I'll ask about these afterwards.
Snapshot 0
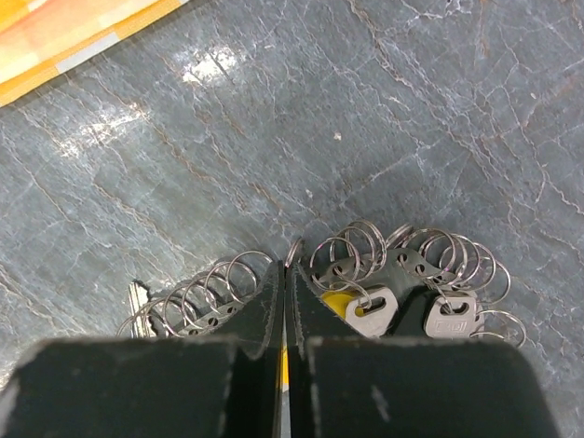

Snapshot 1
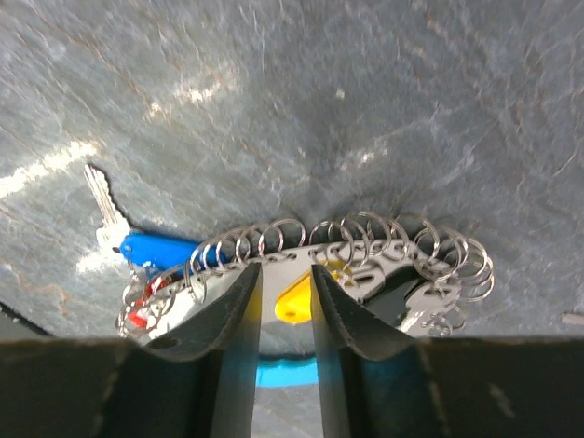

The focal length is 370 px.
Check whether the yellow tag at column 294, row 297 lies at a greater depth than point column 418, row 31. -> yes
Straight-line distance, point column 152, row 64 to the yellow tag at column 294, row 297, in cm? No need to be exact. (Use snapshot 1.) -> 12 centimetres
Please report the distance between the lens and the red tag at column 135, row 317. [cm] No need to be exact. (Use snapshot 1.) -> 21 centimetres
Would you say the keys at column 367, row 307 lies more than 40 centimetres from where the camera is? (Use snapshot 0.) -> no
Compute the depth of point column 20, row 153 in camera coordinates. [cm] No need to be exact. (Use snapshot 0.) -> 14 centimetres
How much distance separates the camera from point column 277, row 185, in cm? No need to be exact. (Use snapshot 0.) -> 15 centimetres
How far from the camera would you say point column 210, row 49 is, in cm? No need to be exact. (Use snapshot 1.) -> 11 centimetres
